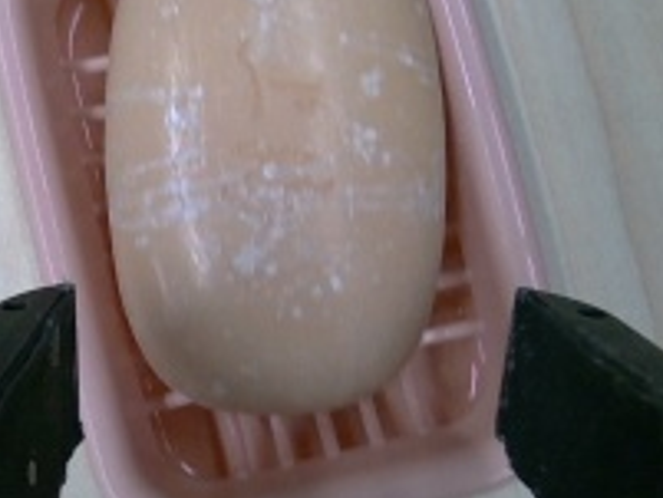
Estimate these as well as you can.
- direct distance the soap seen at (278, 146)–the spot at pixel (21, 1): 54 millimeters
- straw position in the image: no straw in this image
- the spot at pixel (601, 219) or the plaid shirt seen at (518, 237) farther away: no plaid shirt visible
